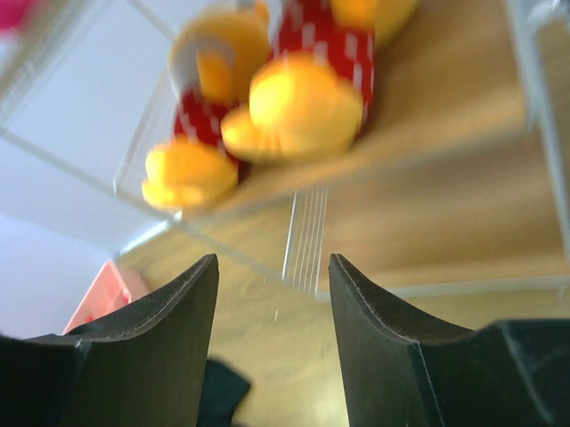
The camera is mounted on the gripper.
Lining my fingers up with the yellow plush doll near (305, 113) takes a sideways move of 0.016 meters to the right.
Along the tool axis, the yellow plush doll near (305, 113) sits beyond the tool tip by 0.067 meters.
